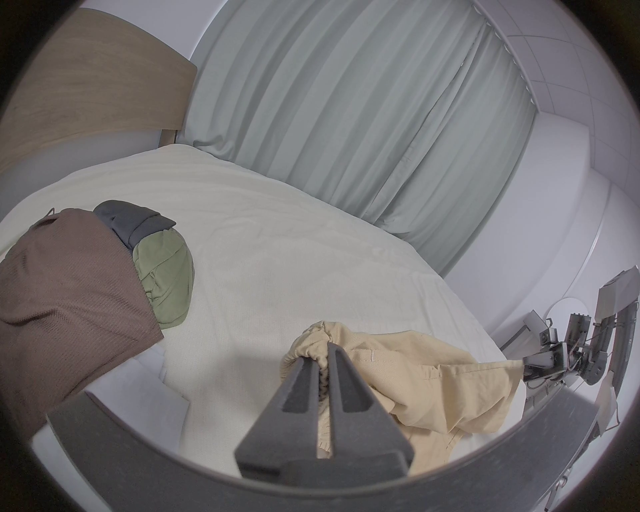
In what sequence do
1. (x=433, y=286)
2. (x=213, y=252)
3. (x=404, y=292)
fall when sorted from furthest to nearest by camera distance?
(x=433, y=286)
(x=404, y=292)
(x=213, y=252)

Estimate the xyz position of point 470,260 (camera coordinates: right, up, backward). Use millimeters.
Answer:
(1682, -44, -1559)

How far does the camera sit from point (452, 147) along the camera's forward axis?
3.305 feet

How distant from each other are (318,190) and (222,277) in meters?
1.01

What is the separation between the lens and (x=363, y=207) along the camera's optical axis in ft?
4.13

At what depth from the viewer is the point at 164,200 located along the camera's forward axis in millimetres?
311

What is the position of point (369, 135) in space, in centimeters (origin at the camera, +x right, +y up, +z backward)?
(31.0, 77.0, -93.8)

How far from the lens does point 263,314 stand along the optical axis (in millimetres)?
242

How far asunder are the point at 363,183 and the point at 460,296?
5.454ft

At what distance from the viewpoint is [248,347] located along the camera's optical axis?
0.632 ft

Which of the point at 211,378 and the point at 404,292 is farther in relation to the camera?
the point at 404,292

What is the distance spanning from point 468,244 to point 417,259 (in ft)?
3.48

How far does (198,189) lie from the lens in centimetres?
43.3

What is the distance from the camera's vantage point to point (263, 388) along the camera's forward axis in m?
0.16

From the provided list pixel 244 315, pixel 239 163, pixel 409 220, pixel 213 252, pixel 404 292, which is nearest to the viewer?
pixel 244 315

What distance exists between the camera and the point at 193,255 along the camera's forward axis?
0.26m

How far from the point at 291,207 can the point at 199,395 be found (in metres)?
0.67

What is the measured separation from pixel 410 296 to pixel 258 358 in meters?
0.52

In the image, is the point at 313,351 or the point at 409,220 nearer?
the point at 313,351

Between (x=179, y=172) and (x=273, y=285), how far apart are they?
0.54 m

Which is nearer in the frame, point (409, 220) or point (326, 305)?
point (326, 305)

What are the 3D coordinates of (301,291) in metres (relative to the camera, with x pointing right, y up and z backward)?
(-0.036, -0.066, -0.321)

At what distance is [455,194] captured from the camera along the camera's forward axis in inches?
49.14
